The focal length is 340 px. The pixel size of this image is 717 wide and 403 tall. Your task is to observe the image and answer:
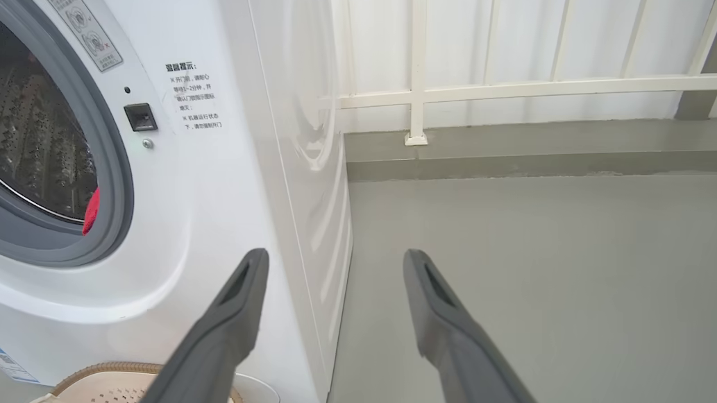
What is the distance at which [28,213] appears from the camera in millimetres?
418

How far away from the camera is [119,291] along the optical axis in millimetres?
385

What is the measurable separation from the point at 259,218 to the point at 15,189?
0.427 m

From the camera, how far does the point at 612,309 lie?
0.659m

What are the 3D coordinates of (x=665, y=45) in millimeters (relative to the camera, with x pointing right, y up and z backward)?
(954, 486, -1156)

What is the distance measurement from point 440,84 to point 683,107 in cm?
83.8

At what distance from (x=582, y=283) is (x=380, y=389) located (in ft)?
1.569

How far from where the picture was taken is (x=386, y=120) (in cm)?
129.9

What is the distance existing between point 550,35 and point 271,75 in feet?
3.739

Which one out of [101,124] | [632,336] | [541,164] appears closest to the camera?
[101,124]

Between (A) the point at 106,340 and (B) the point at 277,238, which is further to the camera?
(A) the point at 106,340

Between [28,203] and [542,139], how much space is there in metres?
1.323

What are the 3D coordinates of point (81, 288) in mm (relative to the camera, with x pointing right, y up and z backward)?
(-355, -111, -391)

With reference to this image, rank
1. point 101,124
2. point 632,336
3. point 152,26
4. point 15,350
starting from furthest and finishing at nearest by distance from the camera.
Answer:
point 632,336 > point 15,350 > point 101,124 > point 152,26

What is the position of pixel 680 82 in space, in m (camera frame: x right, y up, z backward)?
(0.952, 0.353, -1.094)

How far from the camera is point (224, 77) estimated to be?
0.764ft

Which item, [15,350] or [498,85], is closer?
[15,350]

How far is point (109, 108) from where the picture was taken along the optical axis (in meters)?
0.271

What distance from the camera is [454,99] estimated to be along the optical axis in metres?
1.174

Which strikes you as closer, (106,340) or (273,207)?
(273,207)

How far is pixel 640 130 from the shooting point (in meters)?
1.184

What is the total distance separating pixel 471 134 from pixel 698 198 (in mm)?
635

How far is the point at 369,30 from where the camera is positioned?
1.150m
